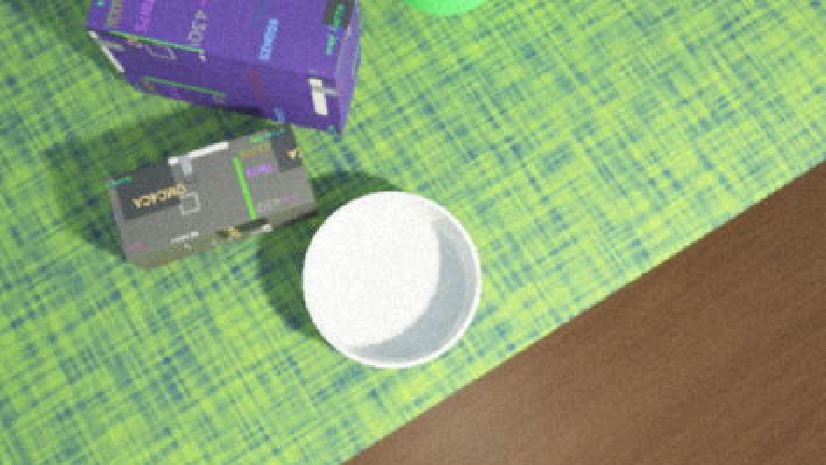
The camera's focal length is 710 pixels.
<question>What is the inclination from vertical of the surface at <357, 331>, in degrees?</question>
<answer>Approximately 90°.</answer>
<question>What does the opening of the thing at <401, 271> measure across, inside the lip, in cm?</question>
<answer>Approximately 7.7 centimeters.</answer>
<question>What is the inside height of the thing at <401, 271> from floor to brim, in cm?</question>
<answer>Approximately 1.9 centimeters.</answer>
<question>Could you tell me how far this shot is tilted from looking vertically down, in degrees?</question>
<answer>Approximately 13°.</answer>
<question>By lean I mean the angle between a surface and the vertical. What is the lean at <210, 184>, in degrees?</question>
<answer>Approximately 90°.</answer>
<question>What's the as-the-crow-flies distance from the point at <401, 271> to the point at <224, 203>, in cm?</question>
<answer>Approximately 8.8 centimeters.</answer>
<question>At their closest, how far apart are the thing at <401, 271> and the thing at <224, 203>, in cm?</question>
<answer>Approximately 0.9 centimeters.</answer>
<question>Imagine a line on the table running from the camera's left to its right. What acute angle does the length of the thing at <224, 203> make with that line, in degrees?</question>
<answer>Approximately 19°.</answer>
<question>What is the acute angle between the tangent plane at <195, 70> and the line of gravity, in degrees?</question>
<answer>Approximately 0°.</answer>
